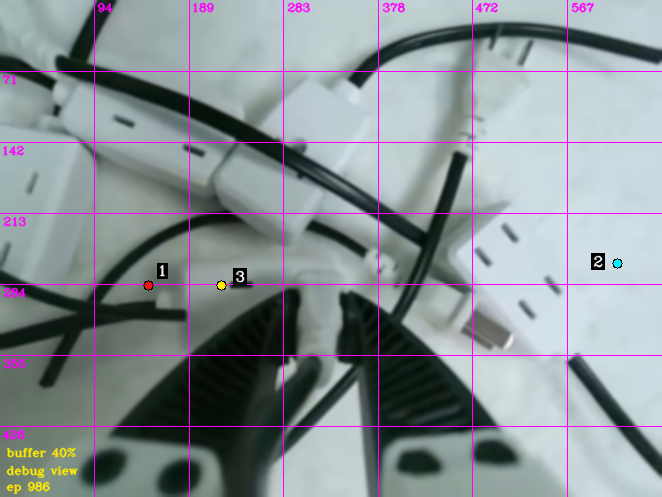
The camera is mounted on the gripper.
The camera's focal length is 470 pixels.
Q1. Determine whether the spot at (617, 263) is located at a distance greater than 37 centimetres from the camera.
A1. No.

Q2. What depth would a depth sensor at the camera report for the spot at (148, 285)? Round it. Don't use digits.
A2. Sixteen centimetres.

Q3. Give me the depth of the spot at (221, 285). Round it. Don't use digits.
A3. Fifteen centimetres.

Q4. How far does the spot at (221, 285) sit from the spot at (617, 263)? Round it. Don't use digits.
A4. Fourteen centimetres.

